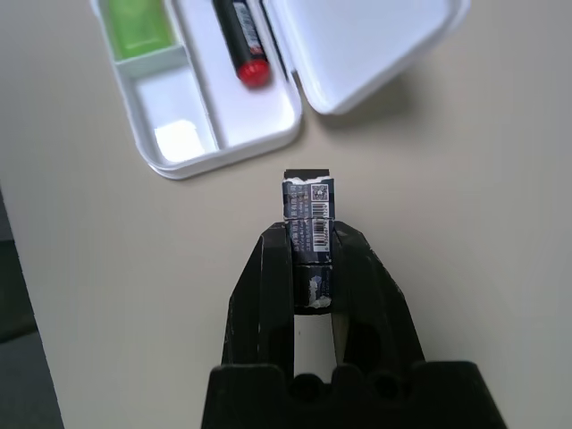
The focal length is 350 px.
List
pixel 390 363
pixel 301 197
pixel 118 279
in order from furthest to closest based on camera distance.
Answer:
1. pixel 118 279
2. pixel 301 197
3. pixel 390 363

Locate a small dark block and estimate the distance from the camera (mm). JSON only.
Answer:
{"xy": [308, 210], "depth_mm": 112}

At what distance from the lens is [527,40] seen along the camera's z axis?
206 millimetres

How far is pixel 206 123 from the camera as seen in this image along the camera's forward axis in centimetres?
18.8

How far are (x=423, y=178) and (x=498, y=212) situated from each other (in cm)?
4.6

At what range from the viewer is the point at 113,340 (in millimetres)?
175

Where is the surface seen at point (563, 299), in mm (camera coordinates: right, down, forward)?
(154, 47, 189)

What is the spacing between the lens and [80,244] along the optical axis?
0.589 ft

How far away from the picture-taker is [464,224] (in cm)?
19.2

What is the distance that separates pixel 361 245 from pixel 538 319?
15.0 cm

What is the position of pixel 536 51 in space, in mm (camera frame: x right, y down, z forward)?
(151, -96, 205)

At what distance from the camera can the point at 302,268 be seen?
0.363 ft

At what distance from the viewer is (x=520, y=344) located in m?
0.185

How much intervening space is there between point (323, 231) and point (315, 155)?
91 mm

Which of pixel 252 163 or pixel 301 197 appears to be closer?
pixel 301 197

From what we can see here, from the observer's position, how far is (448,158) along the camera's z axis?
0.196 meters

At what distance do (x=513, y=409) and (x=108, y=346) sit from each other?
0.688ft

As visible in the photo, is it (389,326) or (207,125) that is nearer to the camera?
(389,326)
